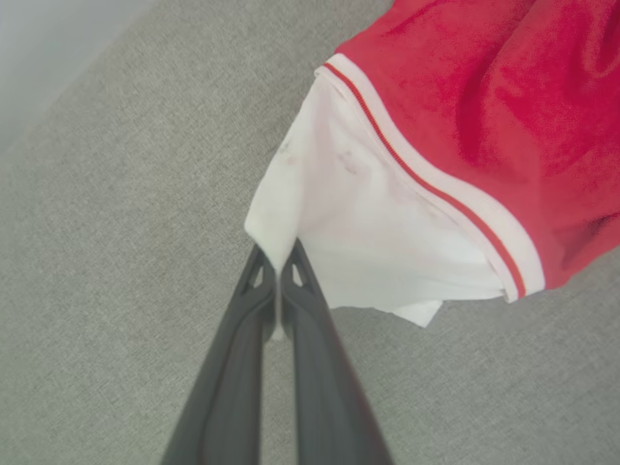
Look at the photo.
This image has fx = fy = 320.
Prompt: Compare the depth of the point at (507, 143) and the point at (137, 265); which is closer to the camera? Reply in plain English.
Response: Closer: the point at (507, 143)

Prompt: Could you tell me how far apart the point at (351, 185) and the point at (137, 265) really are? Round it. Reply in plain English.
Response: Looks like 15 centimetres.

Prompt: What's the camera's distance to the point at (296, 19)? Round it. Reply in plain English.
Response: Around 19 centimetres.

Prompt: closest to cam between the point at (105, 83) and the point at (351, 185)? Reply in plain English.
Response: It looks like the point at (351, 185) is nearer.

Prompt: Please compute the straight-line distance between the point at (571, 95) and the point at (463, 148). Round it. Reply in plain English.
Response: About 6 centimetres.

